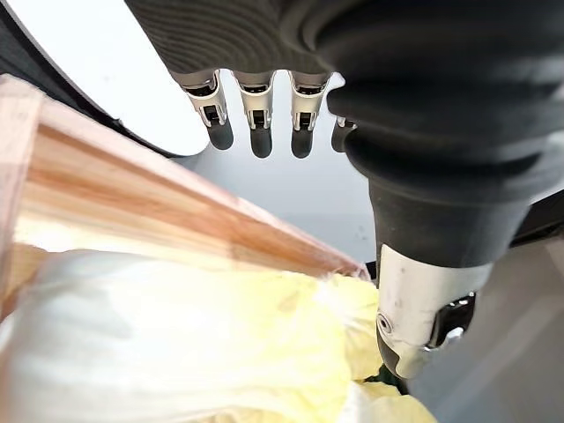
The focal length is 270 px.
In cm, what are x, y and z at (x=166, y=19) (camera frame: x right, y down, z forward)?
(-3.3, -5.4, 7.2)

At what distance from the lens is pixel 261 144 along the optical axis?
0.184 m

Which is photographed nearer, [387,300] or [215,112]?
[387,300]

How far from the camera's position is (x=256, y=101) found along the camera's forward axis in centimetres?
15.2

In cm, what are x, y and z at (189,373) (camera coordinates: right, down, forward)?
(-5.5, 8.5, 14.8)

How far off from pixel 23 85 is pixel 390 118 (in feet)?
0.531

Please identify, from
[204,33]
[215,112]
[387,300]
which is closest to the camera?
[204,33]

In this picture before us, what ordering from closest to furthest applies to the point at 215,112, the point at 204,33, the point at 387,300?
the point at 204,33 → the point at 387,300 → the point at 215,112

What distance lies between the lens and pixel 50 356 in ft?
0.370

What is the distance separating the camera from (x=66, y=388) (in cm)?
11.1

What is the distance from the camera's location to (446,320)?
93mm

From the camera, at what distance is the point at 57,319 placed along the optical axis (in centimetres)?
12.2

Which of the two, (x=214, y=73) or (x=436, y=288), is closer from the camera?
(x=436, y=288)

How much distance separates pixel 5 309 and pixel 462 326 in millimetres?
194

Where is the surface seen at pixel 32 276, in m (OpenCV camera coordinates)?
(-0.129, 0.028, 0.133)

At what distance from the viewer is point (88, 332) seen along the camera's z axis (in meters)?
0.126

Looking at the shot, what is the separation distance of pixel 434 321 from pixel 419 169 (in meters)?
0.062

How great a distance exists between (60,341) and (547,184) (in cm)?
18.0

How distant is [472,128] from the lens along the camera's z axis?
0.051 meters

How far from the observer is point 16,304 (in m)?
0.122

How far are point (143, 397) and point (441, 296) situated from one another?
5.53 inches

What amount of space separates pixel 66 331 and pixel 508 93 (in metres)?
0.175

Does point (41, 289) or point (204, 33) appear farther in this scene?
point (41, 289)
